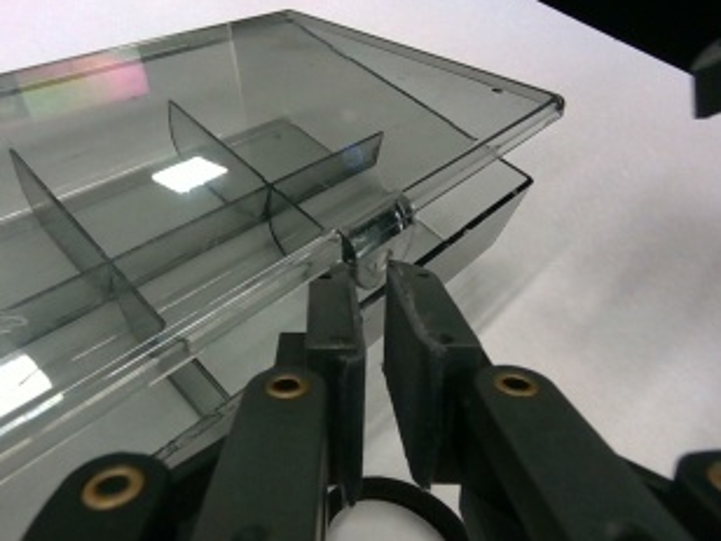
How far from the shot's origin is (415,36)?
345 mm

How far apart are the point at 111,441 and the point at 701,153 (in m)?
0.35

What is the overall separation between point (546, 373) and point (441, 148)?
0.286 feet

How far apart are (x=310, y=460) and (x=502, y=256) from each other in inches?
6.83

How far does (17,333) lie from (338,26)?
6.05 inches

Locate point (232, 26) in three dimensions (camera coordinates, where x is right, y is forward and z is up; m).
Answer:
(-0.050, 0.194, 0.095)

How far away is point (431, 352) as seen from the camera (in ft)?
0.24

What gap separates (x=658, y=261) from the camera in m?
0.23

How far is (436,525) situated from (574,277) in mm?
124

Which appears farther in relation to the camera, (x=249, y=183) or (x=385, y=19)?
(x=385, y=19)

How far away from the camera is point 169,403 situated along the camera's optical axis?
13.2 cm

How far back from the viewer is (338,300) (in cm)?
8.3

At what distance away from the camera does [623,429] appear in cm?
17.1

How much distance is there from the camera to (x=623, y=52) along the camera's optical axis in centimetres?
40.9

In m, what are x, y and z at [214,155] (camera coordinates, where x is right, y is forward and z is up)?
(-0.056, 0.191, 0.044)

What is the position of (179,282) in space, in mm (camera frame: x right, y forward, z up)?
(-59, 161, -4)

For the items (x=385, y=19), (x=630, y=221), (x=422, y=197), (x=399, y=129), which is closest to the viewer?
(x=422, y=197)

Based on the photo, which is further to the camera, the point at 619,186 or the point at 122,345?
the point at 619,186

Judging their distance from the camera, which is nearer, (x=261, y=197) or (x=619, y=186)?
(x=261, y=197)

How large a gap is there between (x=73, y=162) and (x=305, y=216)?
87 millimetres

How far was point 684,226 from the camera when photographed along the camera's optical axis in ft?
0.85

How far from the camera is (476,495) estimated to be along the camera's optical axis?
7.1 cm

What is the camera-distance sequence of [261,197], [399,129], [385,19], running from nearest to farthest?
[261,197]
[399,129]
[385,19]
